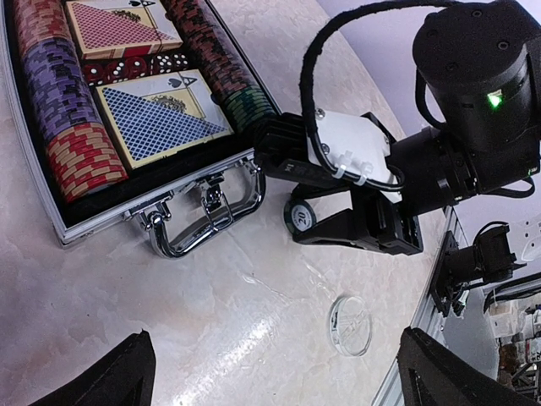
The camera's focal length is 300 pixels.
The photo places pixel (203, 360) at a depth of 17.6 centimetres.
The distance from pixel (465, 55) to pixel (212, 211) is 17.7 centimetres.
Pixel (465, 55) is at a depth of 10.1 centimetres.
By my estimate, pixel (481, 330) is 55.3 centimetres from the camera.
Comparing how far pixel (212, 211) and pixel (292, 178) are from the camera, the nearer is pixel (292, 178).
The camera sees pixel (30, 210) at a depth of 13.7 centimetres.
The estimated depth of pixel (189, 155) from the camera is 19.3 centimetres.
